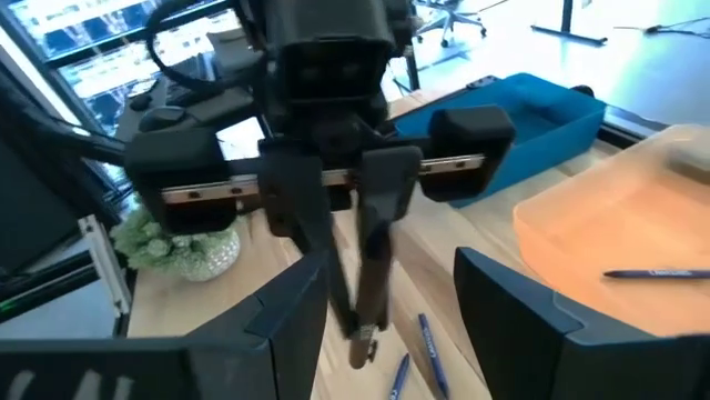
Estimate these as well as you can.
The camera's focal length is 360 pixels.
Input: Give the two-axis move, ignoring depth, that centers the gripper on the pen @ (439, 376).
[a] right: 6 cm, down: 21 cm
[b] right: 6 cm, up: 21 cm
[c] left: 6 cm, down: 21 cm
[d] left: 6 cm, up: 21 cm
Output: a
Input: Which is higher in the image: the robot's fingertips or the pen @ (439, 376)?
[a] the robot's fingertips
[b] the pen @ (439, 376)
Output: a
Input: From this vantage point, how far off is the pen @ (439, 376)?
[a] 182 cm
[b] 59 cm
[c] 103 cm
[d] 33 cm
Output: d
